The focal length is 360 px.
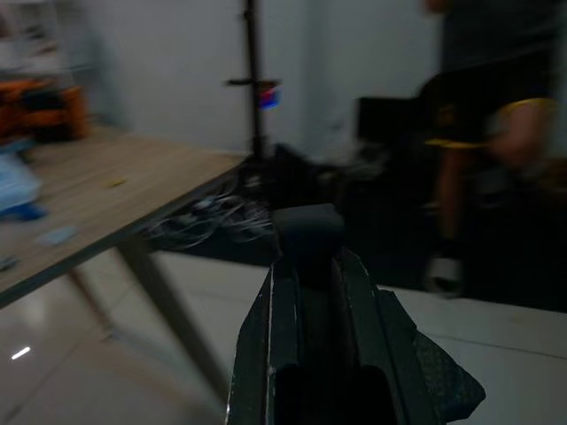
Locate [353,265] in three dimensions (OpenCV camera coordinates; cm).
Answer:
(1.7, 1.4, 8.9)

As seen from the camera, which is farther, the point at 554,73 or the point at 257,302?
the point at 554,73

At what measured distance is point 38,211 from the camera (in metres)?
0.396

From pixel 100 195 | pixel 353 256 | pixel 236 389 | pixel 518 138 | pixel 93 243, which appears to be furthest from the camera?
pixel 518 138

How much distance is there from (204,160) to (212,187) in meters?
0.066

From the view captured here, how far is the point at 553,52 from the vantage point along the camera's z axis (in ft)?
2.949

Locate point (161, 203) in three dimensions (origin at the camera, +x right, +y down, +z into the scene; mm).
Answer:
(-137, -6, 408)

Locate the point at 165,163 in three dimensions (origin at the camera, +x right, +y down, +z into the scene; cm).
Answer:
(-16.8, -6.4, 51.4)

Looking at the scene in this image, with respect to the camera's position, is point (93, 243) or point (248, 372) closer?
point (248, 372)

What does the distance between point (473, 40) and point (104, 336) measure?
55.32 inches

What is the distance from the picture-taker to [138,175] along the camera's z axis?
1.574ft

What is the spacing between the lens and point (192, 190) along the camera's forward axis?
17.32 inches

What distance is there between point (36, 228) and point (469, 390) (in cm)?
41.5

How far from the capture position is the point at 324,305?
90 millimetres

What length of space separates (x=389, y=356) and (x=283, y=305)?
2.4 cm

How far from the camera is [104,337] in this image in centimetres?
114.4

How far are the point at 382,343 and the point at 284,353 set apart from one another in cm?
1.9

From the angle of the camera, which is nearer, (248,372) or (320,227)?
(248,372)

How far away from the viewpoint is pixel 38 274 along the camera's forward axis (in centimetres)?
30.8

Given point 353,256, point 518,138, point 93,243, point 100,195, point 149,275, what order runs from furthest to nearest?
point 518,138, point 149,275, point 100,195, point 93,243, point 353,256

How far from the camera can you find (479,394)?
0.083m

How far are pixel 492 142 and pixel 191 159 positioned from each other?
2.841 feet

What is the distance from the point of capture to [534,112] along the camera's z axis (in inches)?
33.07
